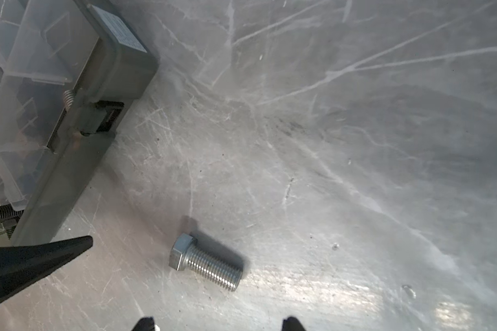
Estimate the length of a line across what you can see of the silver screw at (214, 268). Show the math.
Real size ≈ 5.0 cm
Endpoints: (172, 247), (239, 280)
Size in the image = sqrt((239 - 172)^2 + (280 - 247)^2) = 75 px
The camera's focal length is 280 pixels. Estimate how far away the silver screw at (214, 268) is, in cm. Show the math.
Depth = focal length * real size / size in the image = 280 * 5.0 / 75 = 18.7 cm
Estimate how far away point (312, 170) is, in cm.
16.1
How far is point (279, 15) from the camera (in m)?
0.16
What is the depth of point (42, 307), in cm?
32.9
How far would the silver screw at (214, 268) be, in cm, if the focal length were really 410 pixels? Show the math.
Depth = focal length * real size / size in the image = 410 * 5.0 / 75 = 27.3 cm
